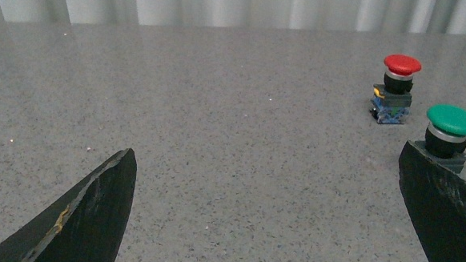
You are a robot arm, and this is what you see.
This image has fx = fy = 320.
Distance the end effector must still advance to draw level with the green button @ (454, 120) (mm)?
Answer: 133
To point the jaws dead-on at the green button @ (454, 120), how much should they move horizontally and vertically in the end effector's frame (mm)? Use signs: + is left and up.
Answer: [-172, -82]
